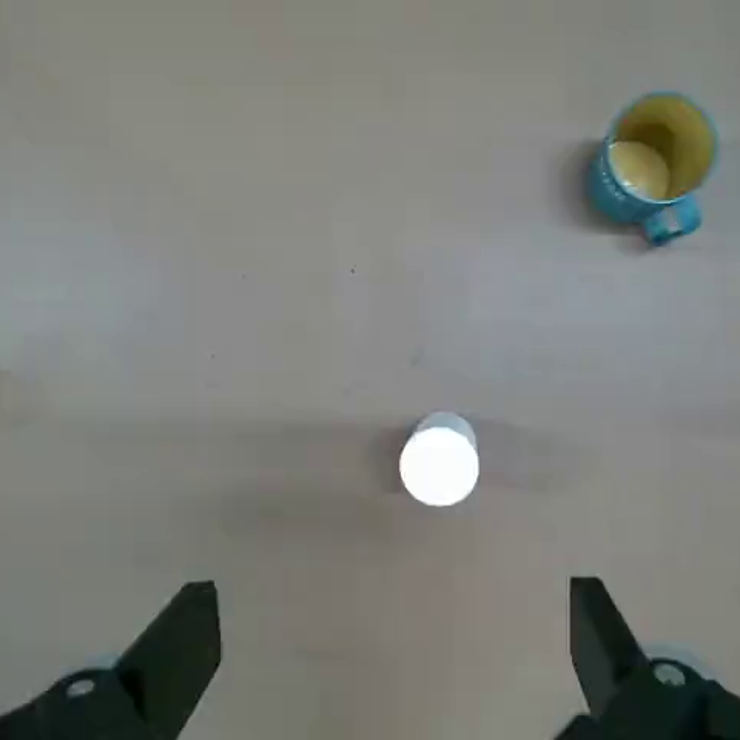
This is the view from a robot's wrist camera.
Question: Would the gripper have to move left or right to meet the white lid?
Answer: right

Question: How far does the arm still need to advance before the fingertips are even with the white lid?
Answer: ~10.7 in

